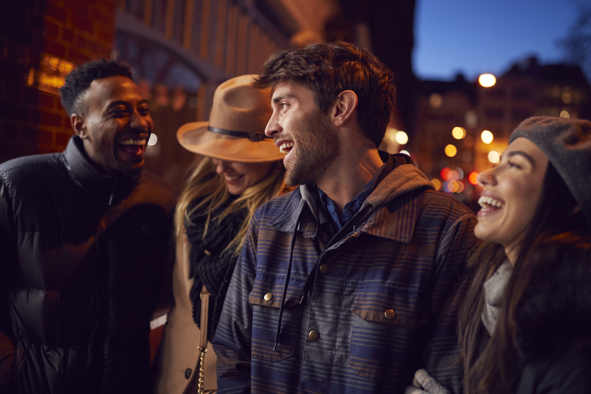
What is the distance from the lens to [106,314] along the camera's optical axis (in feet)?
8.37

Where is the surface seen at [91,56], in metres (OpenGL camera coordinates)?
(-1.66, 1.15, -3.85)

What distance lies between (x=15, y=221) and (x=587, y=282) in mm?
2544

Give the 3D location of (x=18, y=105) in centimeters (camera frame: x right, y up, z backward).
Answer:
(-186, 61, -319)

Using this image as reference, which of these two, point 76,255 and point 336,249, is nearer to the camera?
point 336,249

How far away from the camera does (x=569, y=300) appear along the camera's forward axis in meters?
1.28

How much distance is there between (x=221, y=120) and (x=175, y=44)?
2775 millimetres

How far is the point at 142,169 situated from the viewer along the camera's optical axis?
9.63 ft

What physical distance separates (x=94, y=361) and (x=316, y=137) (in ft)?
5.43

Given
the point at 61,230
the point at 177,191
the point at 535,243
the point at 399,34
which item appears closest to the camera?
the point at 535,243

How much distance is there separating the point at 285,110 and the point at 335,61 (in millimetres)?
323

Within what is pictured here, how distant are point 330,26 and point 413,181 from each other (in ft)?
26.5

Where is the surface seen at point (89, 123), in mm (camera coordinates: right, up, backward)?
(-1206, 433, -2770)

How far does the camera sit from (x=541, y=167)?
4.73 ft

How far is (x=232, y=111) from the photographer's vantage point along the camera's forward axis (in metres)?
2.92

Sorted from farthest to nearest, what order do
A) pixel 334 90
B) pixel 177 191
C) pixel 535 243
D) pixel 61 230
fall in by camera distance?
pixel 177 191 → pixel 61 230 → pixel 334 90 → pixel 535 243

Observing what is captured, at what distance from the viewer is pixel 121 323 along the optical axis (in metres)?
2.57

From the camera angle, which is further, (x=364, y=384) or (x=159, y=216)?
(x=159, y=216)

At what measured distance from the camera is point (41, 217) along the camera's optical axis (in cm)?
247

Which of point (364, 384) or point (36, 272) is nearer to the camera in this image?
point (364, 384)

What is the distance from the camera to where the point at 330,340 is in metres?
1.89

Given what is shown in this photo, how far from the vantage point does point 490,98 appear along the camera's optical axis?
2956 inches

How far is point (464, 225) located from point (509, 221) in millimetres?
396
